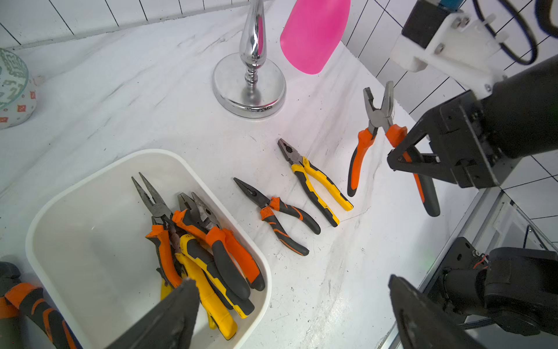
### Would the hand remain short of the box at <168, 154> following a 31 cm forward move along its axis? True or false?
False.

### What side-to-side motion aligns the claw with the box at <168, 154>? Answer in cm.
15.4 cm to the left.

